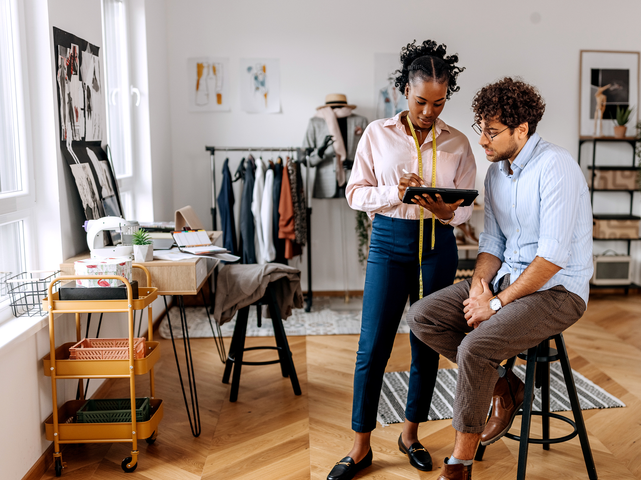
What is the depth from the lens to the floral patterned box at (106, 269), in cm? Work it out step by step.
Opposite edges: (75, 274), (131, 272)
Physical span across the line of sight ≈ 19.7 cm
Apparent span = √((131 - 75)² + (274 - 272)²) = 56 px
Focal length ≈ 630 px
Distance = focal length × physical span / apparent span = 630 × 19.7 / 56 = 221.6 cm
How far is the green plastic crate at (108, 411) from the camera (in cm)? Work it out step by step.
Opposite edges: (77, 411), (150, 409)
Physical span across the line of sight ≈ 27.2 cm
Apparent span = √((150 - 77)² + (411 - 409)²) = 73 px
Distance = focal length × physical span / apparent span = 630 × 27.2 / 73 = 234.7 cm
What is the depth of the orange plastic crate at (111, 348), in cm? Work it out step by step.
Opposite edges: (68, 350), (145, 348)
Physical span across the line of sight ≈ 27.4 cm
Apparent span = √((145 - 68)² + (350 - 348)²) = 77 px
Distance = focal length × physical span / apparent span = 630 × 27.4 / 77 = 224.2 cm
